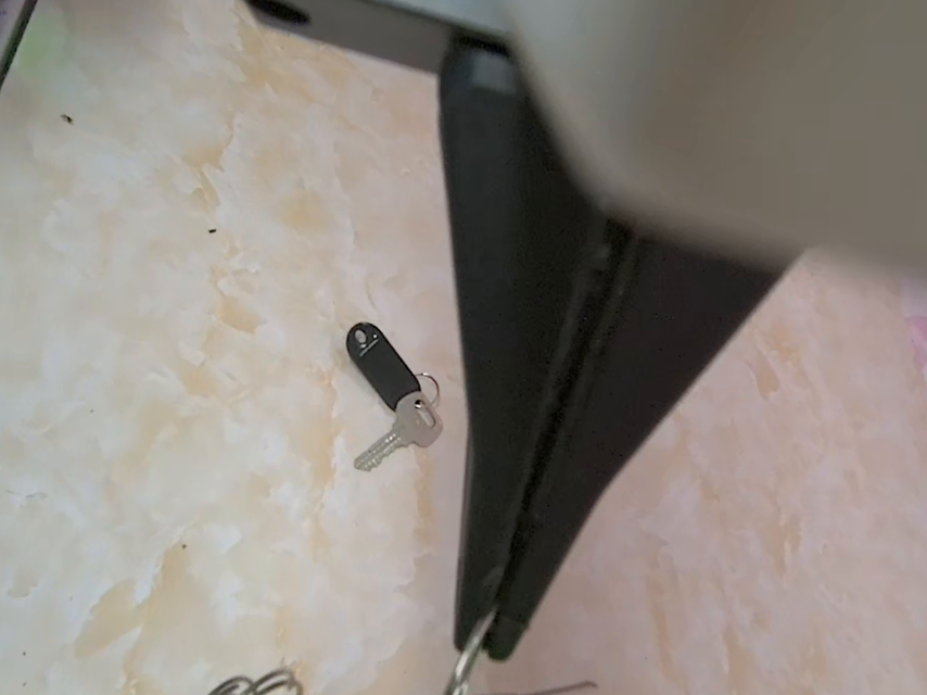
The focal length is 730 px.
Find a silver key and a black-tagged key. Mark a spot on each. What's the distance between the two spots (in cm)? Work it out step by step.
Silver key: at (414, 428), depth ≈ 36.0 cm
Black-tagged key: at (378, 361), depth ≈ 35.8 cm
Offset in the image plane ≈ 3.5 cm
Depth offset = 36.0 − 35.8 = 0.2 cm
Total distance = √(offset in the image plane² + depth offset²) = √(3.5² + 0.2²) = 3.5 cm
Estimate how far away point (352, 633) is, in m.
0.306
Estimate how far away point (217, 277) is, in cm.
34.1
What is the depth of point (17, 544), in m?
0.259
